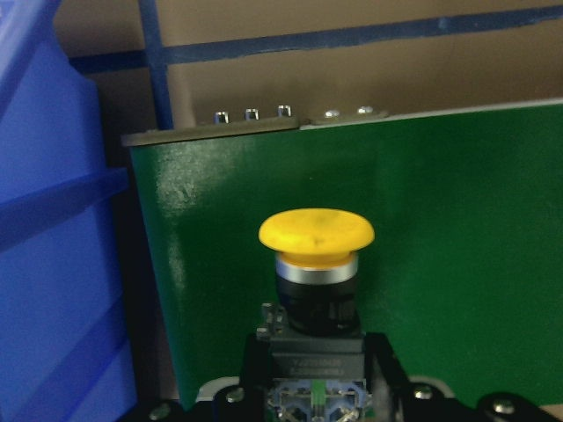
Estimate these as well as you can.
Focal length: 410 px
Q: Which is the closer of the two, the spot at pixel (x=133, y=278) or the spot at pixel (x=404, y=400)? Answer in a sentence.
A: Of the spot at pixel (x=133, y=278) and the spot at pixel (x=404, y=400), the one in front from the camera's view is the spot at pixel (x=404, y=400).
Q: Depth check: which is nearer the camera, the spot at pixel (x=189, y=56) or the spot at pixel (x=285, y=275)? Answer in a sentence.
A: In the comparison between the spot at pixel (x=189, y=56) and the spot at pixel (x=285, y=275), the closer to the camera is the spot at pixel (x=285, y=275).
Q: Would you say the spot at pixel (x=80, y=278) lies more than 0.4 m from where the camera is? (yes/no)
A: No
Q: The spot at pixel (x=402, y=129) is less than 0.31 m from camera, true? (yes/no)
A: Yes
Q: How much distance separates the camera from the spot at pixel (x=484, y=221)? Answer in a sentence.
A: The distance between the lens and the spot at pixel (x=484, y=221) is 0.189 m.
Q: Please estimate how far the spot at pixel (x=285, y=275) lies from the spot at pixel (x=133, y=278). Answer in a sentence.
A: From the spot at pixel (x=285, y=275) to the spot at pixel (x=133, y=278) it is 0.160 m.
